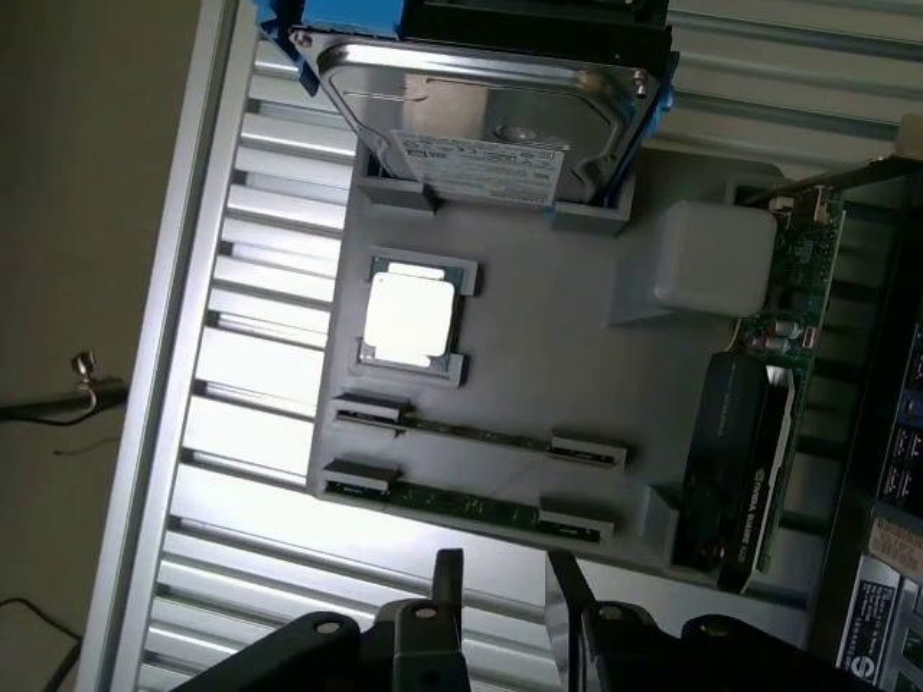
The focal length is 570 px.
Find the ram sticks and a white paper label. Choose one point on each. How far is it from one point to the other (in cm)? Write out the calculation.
Ram sticks: pixel (478, 433), depth ≈ 29.0 cm
White paper label: pixel (483, 162), depth ≈ 21.7 cm
Difference in the image plane ≈ 11.4 cm
Depth difference = 29.0 - 21.7 = 7.3 cm
Distance = √(difference in the image plane² + depth difference²) = √(11.4² + 7.3²) = 13.5 cm
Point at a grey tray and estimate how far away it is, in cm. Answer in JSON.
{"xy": [561, 361], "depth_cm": 29.0}
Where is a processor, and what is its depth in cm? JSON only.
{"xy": [413, 316], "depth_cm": 28.4}
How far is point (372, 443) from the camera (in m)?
0.301
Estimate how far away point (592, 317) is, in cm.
28.9
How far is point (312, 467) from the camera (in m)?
0.309
